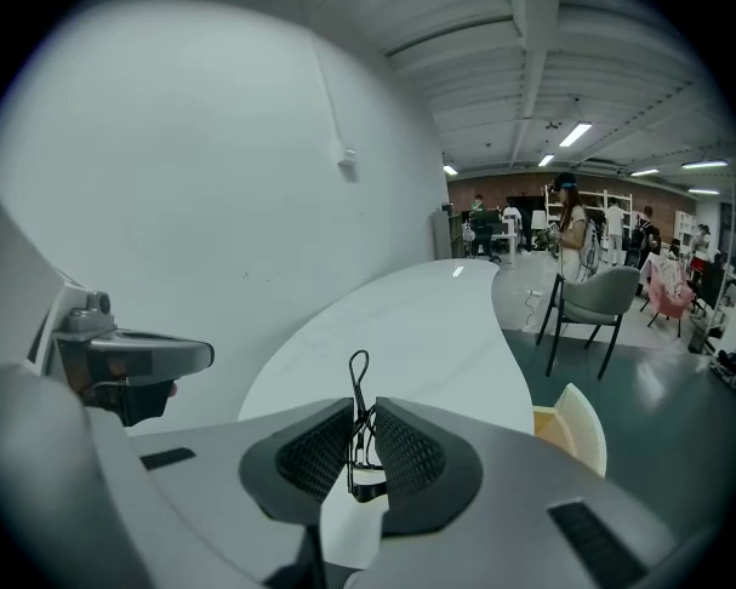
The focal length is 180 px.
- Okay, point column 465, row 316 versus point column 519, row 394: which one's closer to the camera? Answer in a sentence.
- Measured from the camera, the closer of point column 465, row 316 and point column 519, row 394 is point column 519, row 394.
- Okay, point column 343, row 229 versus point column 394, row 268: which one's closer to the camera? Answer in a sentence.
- Measured from the camera, the closer of point column 343, row 229 and point column 394, row 268 is point column 343, row 229.
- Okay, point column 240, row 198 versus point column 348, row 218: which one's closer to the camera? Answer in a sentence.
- Measured from the camera, the closer of point column 240, row 198 and point column 348, row 218 is point column 240, row 198.
